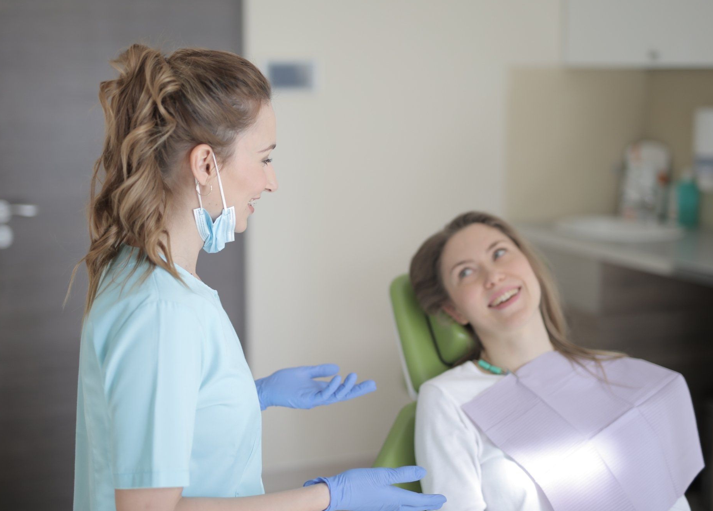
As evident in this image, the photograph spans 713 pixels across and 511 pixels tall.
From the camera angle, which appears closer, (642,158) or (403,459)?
(403,459)

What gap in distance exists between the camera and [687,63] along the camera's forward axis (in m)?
2.45

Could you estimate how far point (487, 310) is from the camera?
1.48 metres

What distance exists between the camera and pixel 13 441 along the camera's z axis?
2.39 meters

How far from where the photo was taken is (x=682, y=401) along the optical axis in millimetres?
1485

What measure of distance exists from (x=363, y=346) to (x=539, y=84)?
4.10 feet

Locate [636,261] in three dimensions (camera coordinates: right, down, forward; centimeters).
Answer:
(87, 2, 222)

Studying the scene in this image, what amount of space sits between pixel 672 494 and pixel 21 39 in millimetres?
2201

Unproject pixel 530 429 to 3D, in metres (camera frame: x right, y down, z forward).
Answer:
(0.34, 0.34, 1.37)

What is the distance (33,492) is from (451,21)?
2.24 m

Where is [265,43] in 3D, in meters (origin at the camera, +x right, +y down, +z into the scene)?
(-0.31, -0.73, 2.44)

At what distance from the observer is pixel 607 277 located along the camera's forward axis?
8.02 feet

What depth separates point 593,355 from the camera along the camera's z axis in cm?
155

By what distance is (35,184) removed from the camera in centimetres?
231

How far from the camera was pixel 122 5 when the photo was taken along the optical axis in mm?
2315

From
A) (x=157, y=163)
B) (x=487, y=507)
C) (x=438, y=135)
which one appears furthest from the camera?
(x=438, y=135)

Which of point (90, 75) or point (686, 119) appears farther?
point (686, 119)

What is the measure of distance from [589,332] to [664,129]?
1.01 meters

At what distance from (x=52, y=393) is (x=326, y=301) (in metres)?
1.00

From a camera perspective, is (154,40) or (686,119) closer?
(154,40)

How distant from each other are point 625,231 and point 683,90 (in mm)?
753

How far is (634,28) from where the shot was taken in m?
2.61

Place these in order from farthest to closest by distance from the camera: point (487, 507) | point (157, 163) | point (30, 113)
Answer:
point (30, 113) → point (487, 507) → point (157, 163)
